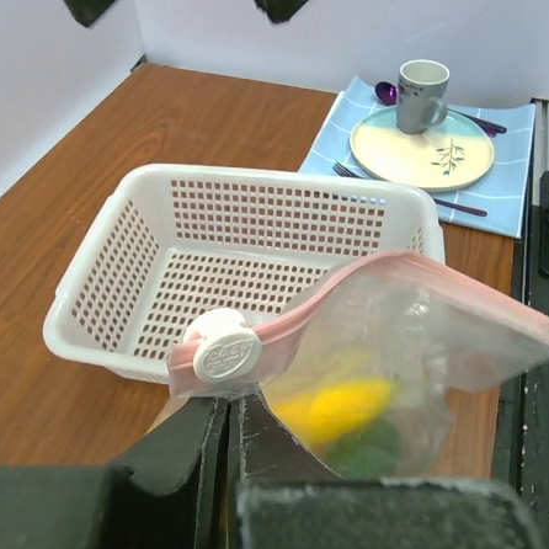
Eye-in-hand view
Question: Locate the white slider and estimate the distance from the camera (mm).
Answer: x=225, y=352, 108 mm

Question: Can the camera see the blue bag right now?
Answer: nope

